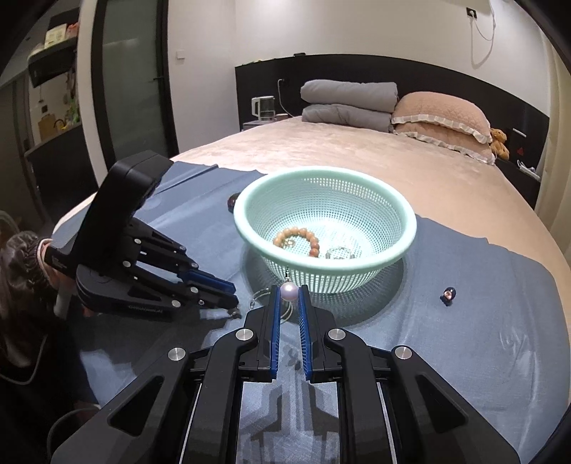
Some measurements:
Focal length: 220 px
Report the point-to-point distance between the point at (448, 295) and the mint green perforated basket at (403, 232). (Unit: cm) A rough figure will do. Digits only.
9
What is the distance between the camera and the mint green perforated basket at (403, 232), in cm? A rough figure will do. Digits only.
20
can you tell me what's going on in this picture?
a gripper reaches over a bed toward a mint green basket with beaded bracelets in it, while another black gripper comes in from the left.
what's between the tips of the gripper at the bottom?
a small pearly bead or earring
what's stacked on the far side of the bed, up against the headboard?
grey and peach pillows
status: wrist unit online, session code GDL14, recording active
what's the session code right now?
the session code is GDL14.
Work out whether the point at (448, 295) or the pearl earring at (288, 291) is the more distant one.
point at (448, 295)
